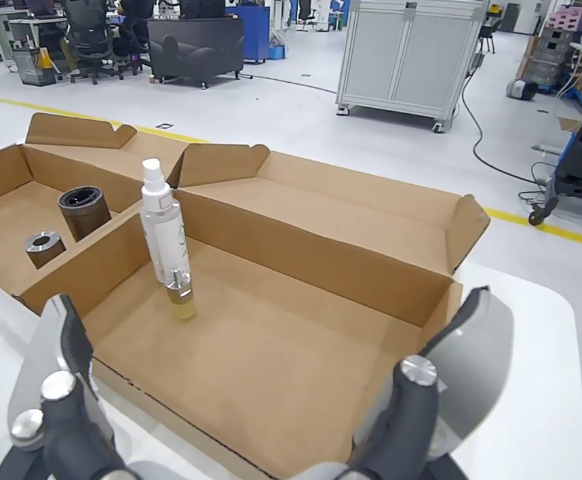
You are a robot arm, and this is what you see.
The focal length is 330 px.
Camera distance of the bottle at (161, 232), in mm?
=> 305 mm or so.
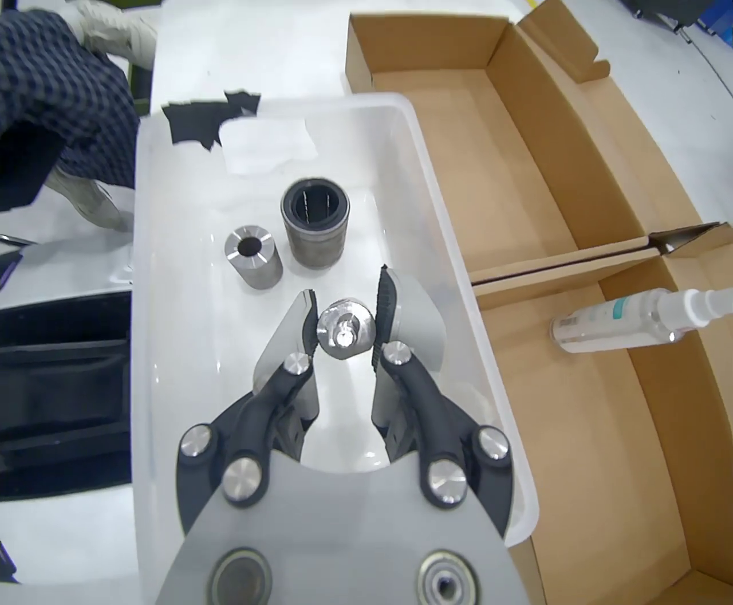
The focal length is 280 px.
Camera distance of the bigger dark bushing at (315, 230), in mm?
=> 200 mm or so.
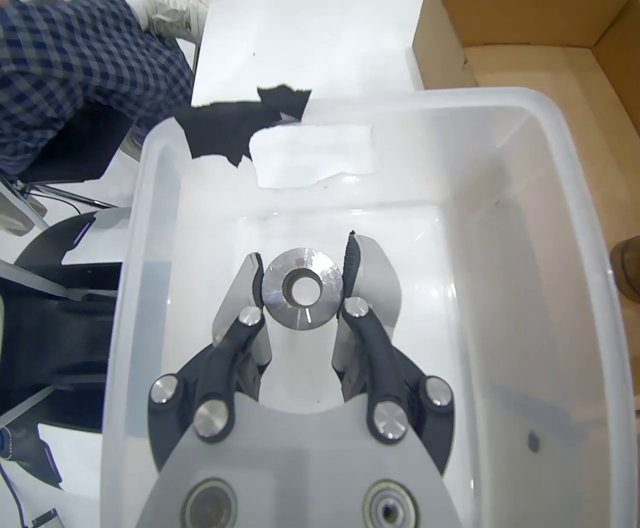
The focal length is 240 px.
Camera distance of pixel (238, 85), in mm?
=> 252 mm or so.
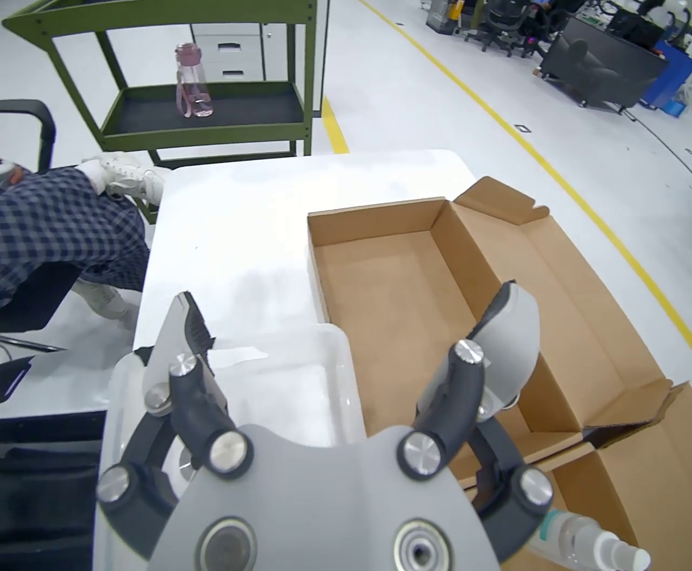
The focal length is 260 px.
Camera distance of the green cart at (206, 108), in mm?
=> 909 mm or so.
